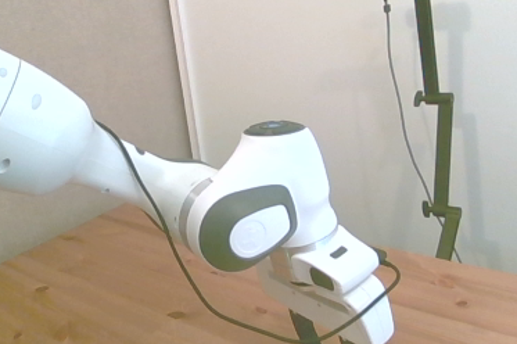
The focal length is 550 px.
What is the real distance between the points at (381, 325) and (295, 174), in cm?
18.5
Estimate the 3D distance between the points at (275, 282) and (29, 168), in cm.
38.2
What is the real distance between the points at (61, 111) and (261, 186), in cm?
21.3
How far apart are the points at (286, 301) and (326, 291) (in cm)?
11.6
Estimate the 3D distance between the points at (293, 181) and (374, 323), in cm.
17.3
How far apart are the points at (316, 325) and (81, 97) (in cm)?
44.0
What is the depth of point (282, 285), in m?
0.691
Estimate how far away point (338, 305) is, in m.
0.609
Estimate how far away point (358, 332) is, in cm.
59.3
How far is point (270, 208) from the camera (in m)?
0.544
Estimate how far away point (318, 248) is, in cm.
59.8
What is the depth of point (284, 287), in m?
0.688
